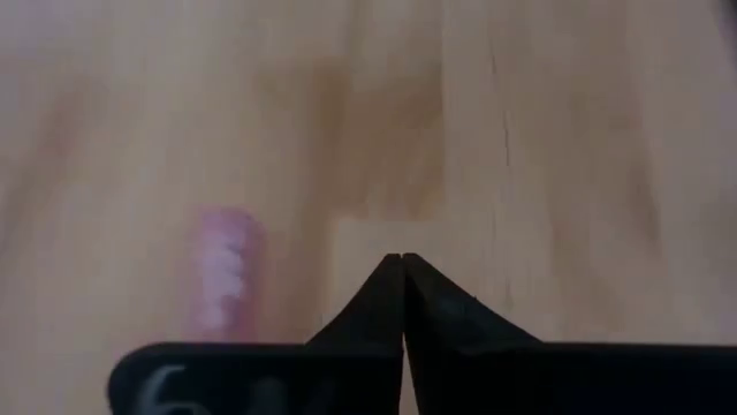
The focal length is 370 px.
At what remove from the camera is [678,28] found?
0.649ft

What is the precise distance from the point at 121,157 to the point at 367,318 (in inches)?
6.30

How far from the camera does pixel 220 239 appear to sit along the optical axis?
0.153 meters

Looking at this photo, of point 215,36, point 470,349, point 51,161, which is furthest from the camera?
point 215,36

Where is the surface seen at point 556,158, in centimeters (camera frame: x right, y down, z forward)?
(8.6, -2.5, 17.2)

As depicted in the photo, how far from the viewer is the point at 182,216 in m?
0.162

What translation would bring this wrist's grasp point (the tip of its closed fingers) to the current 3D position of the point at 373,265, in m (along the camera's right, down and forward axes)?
(-0.009, 0.003, 0.045)

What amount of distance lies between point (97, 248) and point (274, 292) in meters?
0.079

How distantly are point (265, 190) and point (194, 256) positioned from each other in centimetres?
4.0

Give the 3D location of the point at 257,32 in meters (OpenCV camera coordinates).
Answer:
(-0.060, -0.094, 0.195)

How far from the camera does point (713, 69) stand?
0.189 metres

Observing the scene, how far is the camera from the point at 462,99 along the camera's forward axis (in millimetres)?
182

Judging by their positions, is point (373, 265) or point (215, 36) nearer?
point (373, 265)

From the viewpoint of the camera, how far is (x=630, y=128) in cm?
17.7

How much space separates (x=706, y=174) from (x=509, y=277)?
4.24 inches

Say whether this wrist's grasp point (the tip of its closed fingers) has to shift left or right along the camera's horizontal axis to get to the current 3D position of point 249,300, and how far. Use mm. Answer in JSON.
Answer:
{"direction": "left", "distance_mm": 59}

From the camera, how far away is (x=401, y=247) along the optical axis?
158 mm

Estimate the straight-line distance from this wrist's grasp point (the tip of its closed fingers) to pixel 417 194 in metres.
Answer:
0.063

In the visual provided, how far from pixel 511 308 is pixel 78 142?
208 millimetres

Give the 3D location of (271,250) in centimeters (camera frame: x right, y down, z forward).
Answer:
(-4.2, 1.6, 15.7)

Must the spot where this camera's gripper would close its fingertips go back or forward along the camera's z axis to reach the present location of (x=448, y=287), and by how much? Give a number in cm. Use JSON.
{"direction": "back", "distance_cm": 2.6}

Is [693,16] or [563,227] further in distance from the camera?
[693,16]

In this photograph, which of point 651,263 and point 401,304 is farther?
point 651,263

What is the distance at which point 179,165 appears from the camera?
16.9 centimetres

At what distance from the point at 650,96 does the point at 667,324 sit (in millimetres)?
110

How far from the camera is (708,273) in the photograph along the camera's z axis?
0.155m

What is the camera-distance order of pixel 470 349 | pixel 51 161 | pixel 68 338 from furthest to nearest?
pixel 51 161, pixel 68 338, pixel 470 349
